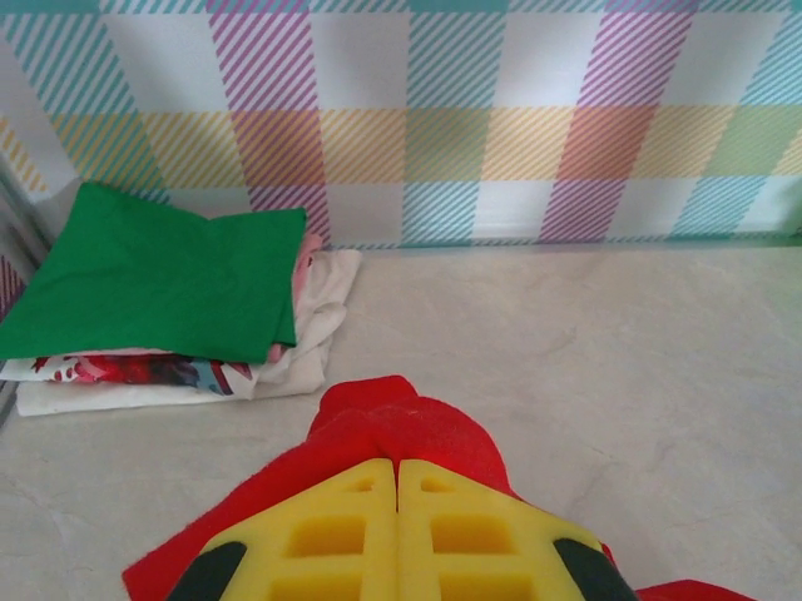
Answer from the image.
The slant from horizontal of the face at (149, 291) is 1 deg.
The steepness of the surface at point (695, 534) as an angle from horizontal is 0 deg.
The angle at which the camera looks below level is 47 deg.
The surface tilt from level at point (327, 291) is 17 deg.
